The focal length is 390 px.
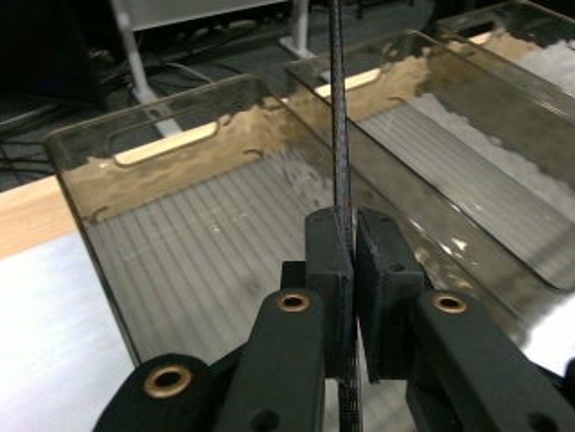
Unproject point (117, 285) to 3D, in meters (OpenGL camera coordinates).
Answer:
(-0.114, -0.047, -0.271)

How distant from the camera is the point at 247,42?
1.91 meters

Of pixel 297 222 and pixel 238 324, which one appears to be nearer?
pixel 238 324

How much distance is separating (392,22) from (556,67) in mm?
1890

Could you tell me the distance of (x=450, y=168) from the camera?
35.4 cm

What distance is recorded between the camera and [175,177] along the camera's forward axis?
0.32 metres

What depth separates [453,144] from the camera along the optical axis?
37.6 cm

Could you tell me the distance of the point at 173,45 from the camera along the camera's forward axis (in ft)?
6.10

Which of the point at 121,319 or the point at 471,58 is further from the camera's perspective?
the point at 471,58

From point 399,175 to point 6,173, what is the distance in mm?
1417

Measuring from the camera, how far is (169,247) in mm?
292

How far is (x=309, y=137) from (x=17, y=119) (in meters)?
1.54

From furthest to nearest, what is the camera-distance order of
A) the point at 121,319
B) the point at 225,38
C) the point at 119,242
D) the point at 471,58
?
the point at 225,38 → the point at 471,58 → the point at 119,242 → the point at 121,319

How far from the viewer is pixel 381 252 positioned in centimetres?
8.2

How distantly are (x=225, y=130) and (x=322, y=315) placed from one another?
0.912ft

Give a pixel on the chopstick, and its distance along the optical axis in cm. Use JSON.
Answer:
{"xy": [338, 116], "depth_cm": 13.5}

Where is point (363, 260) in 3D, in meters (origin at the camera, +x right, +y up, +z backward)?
(0.018, -0.010, -0.088)

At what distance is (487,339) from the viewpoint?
59 millimetres
